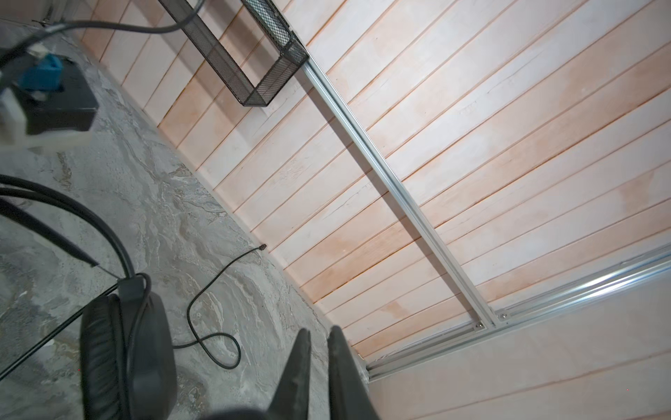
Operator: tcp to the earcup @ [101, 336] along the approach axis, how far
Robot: 4.1 cm.
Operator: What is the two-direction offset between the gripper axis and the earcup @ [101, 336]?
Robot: Move the gripper 14.0 cm left and 5.3 cm down.
